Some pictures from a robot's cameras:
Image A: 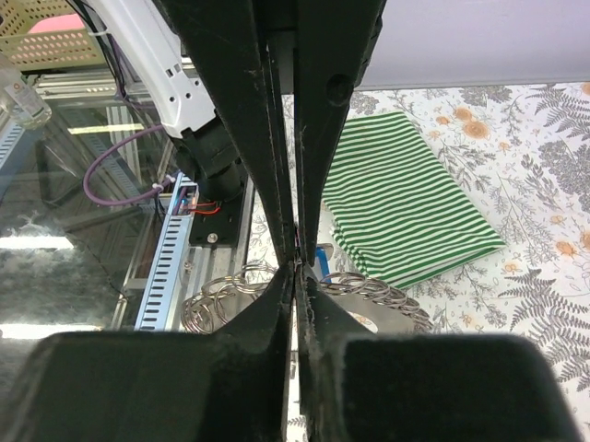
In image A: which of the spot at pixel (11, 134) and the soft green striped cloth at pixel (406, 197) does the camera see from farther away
The spot at pixel (11, 134)

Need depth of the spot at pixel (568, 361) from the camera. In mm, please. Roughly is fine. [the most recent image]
393 millimeters

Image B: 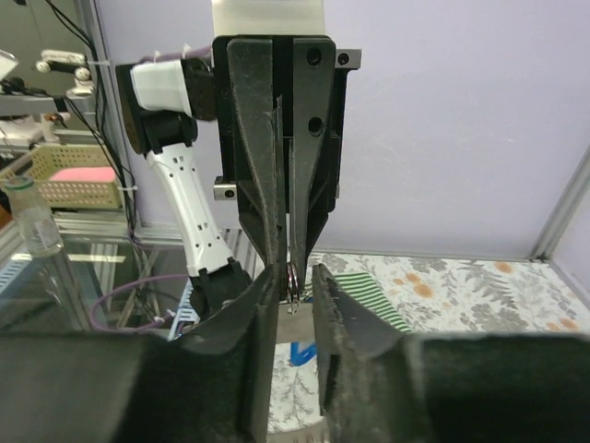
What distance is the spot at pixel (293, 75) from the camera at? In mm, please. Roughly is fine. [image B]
173 millimeters

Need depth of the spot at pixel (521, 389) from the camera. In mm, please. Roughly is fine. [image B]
31 millimeters

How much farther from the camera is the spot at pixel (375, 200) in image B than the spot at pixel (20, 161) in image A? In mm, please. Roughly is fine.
206 millimeters

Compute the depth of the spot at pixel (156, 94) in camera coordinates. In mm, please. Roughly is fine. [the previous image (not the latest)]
392 millimeters

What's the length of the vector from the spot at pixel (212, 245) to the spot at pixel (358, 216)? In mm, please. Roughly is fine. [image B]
433 millimeters

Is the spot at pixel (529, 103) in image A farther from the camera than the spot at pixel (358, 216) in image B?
Nope

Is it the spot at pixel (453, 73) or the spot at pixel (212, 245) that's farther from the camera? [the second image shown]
The spot at pixel (453, 73)

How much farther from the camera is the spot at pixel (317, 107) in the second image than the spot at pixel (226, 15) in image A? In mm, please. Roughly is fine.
92 millimeters

